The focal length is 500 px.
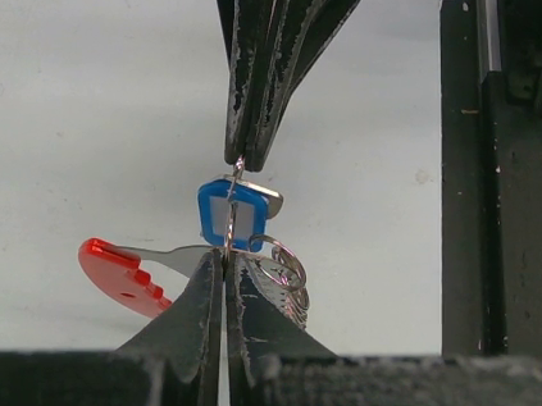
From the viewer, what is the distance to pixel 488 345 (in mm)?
362

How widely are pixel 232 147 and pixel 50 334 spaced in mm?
285

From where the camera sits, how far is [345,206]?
1.327 feet

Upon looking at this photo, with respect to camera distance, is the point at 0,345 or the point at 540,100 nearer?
the point at 0,345

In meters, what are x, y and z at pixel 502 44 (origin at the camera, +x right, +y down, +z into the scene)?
(0.206, -0.142, 0.463)

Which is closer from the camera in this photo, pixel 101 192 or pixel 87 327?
pixel 87 327

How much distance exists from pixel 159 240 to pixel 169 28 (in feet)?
0.720

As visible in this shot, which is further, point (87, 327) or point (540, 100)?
point (540, 100)

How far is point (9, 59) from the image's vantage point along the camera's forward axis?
1.523ft

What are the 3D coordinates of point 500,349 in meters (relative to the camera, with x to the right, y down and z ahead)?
(0.158, 0.101, 0.358)

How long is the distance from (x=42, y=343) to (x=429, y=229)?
0.305 metres

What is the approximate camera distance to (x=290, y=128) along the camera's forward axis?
0.435 meters

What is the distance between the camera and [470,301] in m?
0.376

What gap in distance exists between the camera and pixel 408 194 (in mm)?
412

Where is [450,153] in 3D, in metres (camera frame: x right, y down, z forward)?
(0.149, -0.042, 0.432)

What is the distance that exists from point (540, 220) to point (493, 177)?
4.7 centimetres

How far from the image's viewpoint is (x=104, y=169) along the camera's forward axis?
41.4cm

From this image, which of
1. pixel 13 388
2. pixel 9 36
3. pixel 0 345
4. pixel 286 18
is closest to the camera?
pixel 13 388

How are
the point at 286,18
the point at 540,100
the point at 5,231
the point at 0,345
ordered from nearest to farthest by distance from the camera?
the point at 286,18, the point at 0,345, the point at 5,231, the point at 540,100

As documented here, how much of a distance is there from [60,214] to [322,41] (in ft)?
1.009

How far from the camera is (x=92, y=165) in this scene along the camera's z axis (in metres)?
0.416

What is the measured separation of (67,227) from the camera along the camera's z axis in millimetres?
392

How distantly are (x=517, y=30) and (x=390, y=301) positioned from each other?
0.278 metres
